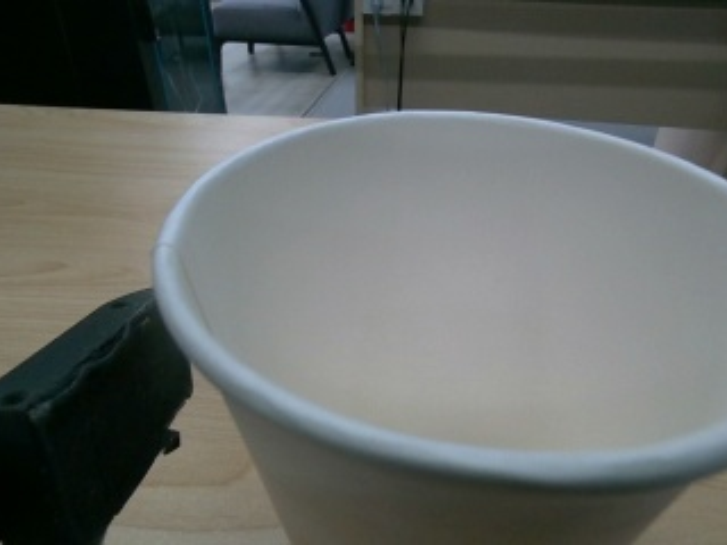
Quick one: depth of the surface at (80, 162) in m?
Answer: 0.37 meters
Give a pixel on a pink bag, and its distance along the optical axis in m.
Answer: Not visible
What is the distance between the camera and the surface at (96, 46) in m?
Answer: 1.36 meters
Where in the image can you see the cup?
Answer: (498, 330)
